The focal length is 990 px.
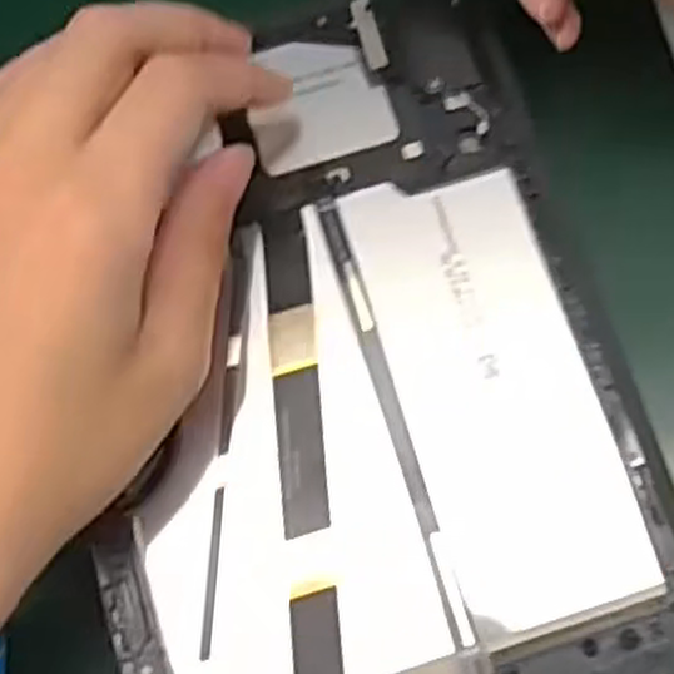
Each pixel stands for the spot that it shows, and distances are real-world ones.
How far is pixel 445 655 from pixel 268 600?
0.049m

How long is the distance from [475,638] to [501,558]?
22 millimetres

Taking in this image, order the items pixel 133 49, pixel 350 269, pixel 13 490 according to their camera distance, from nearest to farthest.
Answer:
pixel 13 490 < pixel 133 49 < pixel 350 269

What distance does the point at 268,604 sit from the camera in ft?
0.875

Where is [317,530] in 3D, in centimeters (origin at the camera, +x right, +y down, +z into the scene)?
(-0.5, 5.3, 27.1)

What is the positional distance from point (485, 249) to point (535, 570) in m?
0.093

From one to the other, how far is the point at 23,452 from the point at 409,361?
4.25 inches

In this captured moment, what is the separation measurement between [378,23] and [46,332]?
0.465 feet

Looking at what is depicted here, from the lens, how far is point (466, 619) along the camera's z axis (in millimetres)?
260

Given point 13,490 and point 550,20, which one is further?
point 550,20

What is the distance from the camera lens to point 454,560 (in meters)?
0.266

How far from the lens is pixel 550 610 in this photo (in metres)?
0.259

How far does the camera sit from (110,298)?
0.755ft

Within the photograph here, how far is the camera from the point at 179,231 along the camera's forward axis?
25.5 centimetres

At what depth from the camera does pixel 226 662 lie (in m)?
0.265

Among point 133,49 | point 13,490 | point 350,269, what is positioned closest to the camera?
point 13,490

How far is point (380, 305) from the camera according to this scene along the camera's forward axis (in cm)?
28.7

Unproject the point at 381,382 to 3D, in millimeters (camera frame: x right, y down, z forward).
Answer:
(13, 13, 281)

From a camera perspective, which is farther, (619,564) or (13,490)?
(619,564)

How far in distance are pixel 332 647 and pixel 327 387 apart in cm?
7.1

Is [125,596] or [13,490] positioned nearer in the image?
[13,490]

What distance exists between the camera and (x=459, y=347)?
0.928 ft

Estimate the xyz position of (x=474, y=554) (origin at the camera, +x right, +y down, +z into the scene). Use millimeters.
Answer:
(38, 59, 266)
